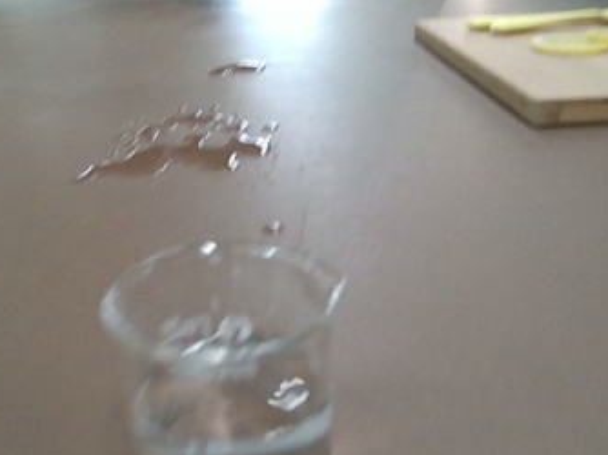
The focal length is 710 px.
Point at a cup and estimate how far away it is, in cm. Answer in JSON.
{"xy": [219, 326], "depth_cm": 24.6}
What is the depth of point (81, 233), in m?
0.323
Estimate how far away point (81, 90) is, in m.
0.590
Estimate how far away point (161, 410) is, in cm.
19.4
